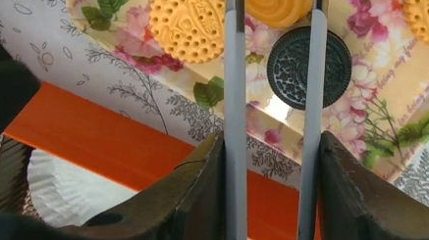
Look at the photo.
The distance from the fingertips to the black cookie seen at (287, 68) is 86 mm.
